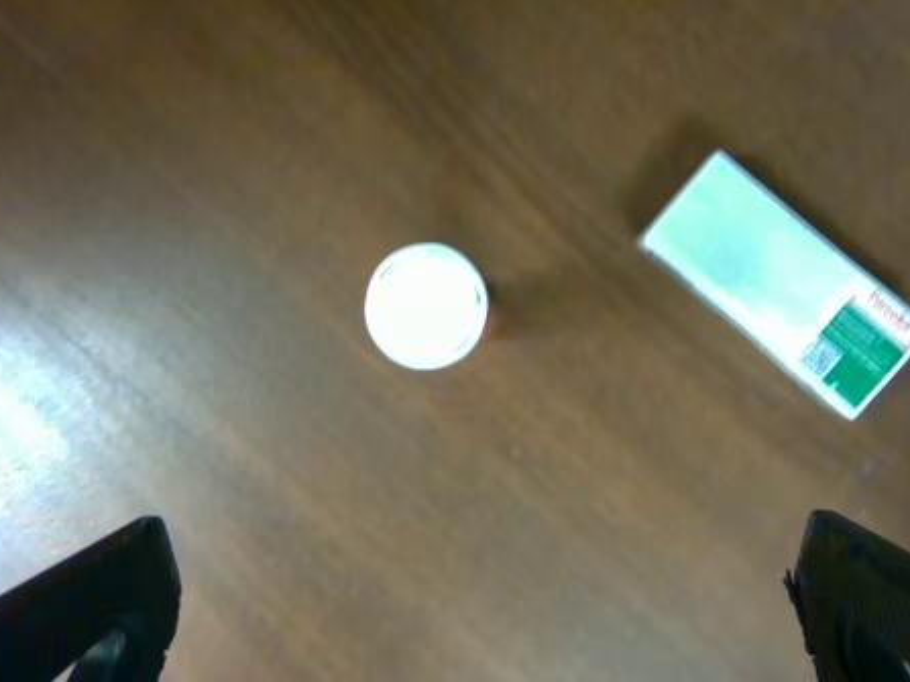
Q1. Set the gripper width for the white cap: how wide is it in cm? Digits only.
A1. 3.5

